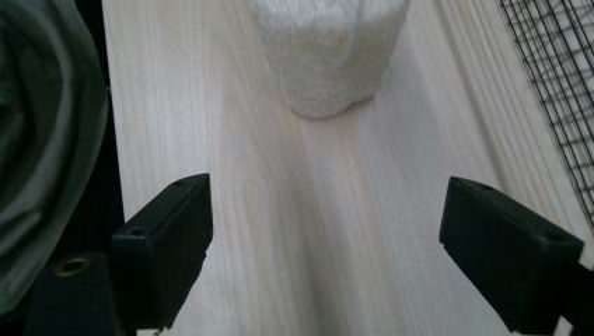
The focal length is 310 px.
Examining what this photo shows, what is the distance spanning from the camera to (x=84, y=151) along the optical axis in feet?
0.831

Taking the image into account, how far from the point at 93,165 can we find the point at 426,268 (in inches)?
10.41

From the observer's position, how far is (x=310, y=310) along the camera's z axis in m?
0.158

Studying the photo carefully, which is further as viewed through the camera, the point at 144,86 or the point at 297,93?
the point at 144,86

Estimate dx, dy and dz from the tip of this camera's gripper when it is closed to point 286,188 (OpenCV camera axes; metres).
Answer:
(-0.014, 0.005, 0.059)

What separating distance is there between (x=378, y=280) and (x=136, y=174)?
148 mm

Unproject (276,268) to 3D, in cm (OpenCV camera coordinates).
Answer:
(-1.1, 5.4, 16.3)

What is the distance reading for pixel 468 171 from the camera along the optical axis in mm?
170

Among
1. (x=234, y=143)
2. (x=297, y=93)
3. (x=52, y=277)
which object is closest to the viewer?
(x=52, y=277)

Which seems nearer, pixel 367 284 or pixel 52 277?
pixel 52 277

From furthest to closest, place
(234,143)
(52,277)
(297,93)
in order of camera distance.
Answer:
(234,143), (297,93), (52,277)

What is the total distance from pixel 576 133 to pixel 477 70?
0.065m

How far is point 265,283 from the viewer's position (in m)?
0.162

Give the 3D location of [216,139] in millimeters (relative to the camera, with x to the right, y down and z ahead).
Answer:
(-47, -17, 178)

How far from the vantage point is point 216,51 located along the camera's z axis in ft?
0.623

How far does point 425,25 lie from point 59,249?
305mm

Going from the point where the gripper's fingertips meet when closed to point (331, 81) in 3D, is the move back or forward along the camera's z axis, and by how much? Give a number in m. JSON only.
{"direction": "forward", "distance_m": 0.020}

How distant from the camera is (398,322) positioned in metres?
0.155

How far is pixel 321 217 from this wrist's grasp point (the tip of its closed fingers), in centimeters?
5.9

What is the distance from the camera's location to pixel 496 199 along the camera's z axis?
0.258ft

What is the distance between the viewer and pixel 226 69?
7.37 inches

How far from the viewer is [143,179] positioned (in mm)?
175

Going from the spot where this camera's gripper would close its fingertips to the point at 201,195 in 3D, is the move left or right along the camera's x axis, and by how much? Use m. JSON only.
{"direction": "left", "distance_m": 0.036}

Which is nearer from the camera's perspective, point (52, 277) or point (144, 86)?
point (52, 277)

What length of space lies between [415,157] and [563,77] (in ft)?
0.336

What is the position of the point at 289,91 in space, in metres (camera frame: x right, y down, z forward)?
(-0.004, -0.038, 0.153)

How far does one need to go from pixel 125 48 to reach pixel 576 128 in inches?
10.81
